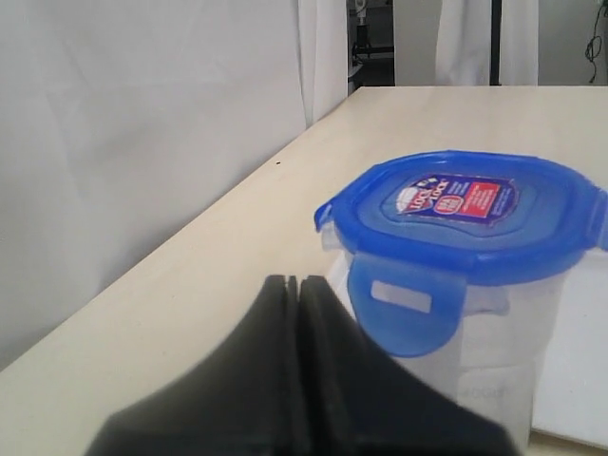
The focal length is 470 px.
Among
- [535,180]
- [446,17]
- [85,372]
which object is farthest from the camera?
[446,17]

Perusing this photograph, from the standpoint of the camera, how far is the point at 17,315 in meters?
0.394

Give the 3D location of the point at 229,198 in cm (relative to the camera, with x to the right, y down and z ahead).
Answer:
(-9.4, -1.1, 60.0)

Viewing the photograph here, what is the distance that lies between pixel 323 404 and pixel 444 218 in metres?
0.098

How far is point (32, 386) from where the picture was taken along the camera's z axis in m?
0.350

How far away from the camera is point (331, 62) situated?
86.4cm

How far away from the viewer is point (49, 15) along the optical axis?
398 mm

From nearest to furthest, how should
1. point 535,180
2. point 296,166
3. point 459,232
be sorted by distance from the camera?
1. point 459,232
2. point 535,180
3. point 296,166

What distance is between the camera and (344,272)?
0.426 metres

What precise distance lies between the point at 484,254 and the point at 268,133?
0.605m

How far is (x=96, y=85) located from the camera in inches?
17.38

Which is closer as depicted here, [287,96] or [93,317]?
[93,317]

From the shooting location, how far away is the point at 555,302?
1.178 ft

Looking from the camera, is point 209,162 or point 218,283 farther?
point 209,162

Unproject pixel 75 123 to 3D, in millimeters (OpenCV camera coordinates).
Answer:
(-204, -75, 425)

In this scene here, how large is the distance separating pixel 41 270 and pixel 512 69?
39.35 inches

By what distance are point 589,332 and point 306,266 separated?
22.9cm

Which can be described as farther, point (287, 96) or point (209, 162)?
point (287, 96)

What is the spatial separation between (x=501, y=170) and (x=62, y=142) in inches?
14.77

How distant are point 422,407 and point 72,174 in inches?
16.99

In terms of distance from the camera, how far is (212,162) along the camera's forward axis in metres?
0.599

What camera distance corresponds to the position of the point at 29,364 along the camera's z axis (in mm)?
372

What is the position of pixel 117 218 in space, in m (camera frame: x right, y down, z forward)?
(-0.187, 0.012, 0.476)
